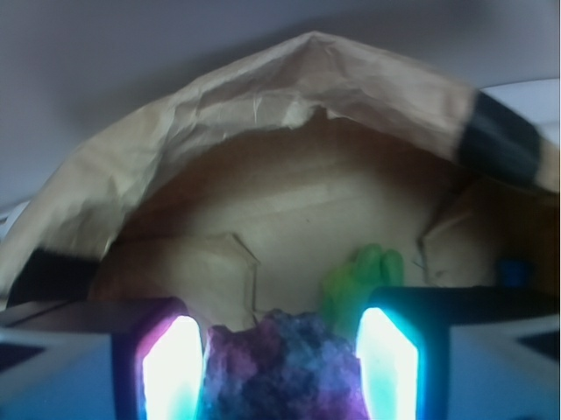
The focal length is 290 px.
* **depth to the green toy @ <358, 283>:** 6.4 in
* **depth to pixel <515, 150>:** 2.5 in
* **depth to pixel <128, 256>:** 7.2 in
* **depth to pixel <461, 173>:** 6.3 in
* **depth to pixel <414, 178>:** 6.5 in
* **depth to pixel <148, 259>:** 7.1 in
